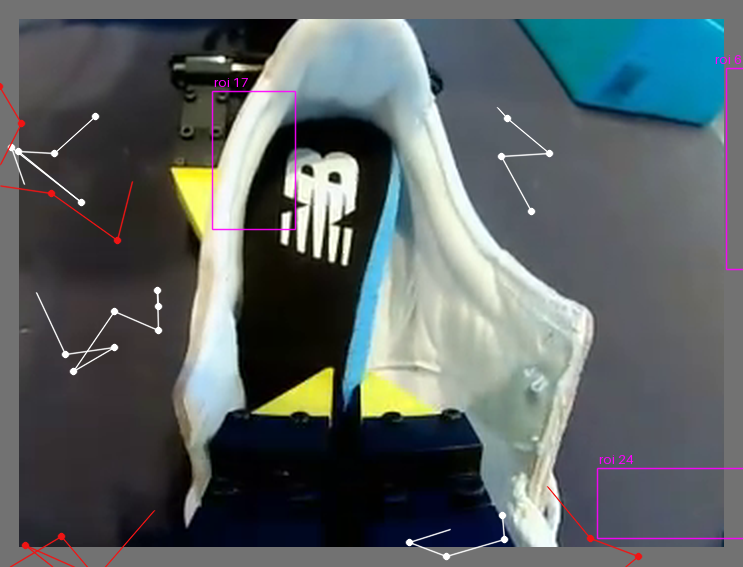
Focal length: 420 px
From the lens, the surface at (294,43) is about 4 in away.
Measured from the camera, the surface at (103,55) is 9 in away.
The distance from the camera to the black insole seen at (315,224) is 5 in.
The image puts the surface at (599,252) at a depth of 10 in.
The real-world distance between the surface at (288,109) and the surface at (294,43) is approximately 1 in.
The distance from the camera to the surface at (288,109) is 5 in.
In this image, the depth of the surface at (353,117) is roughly 5 in.
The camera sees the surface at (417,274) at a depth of 6 in.
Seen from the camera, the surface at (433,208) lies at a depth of 5 in.
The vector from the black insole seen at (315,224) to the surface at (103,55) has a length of 10 in.
